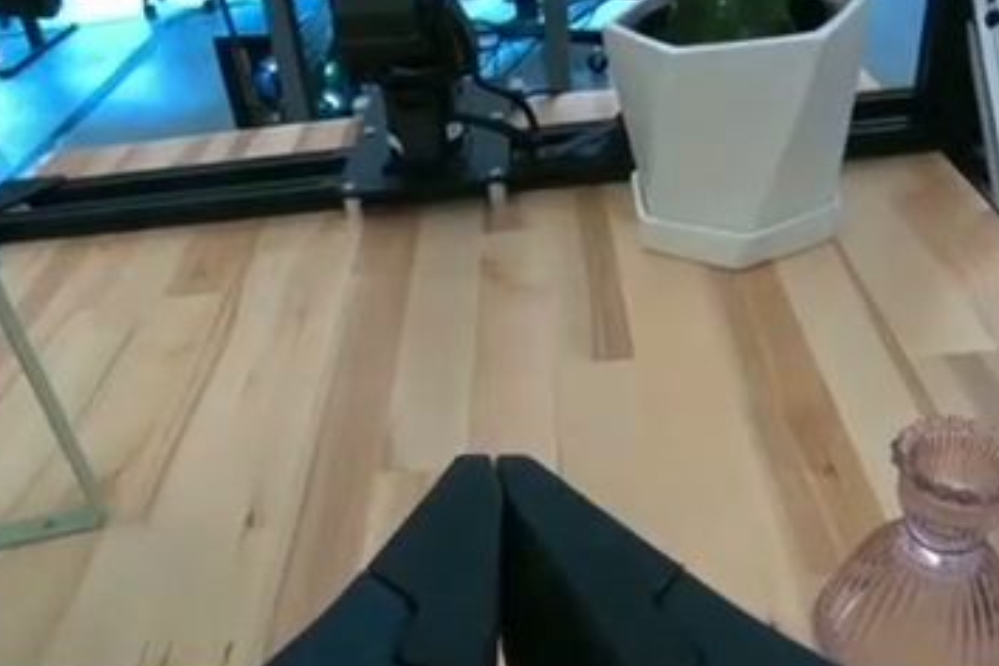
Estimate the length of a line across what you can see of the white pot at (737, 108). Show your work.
Physical size ≈ 12.7 cm
Edge pixels: (629, 133), (852, 114)
Apparent size = √((852 − 629)² + (133 − 114)²) = 224 px
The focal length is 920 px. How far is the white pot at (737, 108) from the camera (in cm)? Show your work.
Depth = focal length × physical size ÷ apparent size = 920 × 12.7 ÷ 224 = 52.2 cm
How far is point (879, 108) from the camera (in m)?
0.679
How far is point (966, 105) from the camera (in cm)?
62.3
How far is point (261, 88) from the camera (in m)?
2.652
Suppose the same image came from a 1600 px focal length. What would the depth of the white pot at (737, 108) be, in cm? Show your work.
Depth = focal length × physical size ÷ apparent size = 1600 × 12.7 ÷ 224 = 90.7 cm
